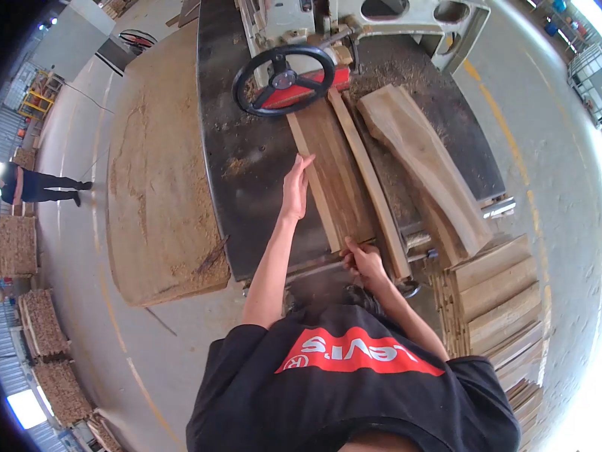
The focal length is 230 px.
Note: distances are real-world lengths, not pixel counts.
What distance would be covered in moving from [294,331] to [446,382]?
0.247m

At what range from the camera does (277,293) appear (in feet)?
1.437

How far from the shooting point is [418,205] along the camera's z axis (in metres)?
0.545

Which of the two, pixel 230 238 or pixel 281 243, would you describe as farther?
pixel 230 238

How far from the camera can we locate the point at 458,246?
49.9 centimetres

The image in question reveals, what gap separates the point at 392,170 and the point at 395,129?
111mm

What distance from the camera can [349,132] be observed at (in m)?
0.548

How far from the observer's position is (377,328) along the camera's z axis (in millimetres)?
355

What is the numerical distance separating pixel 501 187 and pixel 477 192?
0.125 m

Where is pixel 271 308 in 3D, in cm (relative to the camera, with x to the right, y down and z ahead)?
(-5.7, 15.1, 41.0)

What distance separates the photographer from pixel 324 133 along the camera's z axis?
58.1 cm

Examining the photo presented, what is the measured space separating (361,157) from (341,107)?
15.0cm

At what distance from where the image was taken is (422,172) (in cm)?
51.8

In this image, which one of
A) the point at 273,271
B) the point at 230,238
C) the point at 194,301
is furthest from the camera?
the point at 194,301

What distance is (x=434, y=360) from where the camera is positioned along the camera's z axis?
0.798 feet

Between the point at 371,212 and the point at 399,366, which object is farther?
the point at 371,212

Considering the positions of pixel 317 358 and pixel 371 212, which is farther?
pixel 371 212

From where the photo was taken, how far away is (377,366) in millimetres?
230

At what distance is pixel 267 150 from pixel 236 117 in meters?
0.166

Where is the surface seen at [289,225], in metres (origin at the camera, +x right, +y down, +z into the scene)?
(-0.023, -0.002, 0.492)

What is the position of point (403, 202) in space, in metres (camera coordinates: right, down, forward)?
(0.268, -0.064, 0.563)

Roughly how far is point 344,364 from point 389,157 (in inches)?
20.37

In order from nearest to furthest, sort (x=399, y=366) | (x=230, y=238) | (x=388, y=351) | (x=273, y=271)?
(x=399, y=366) < (x=388, y=351) < (x=273, y=271) < (x=230, y=238)
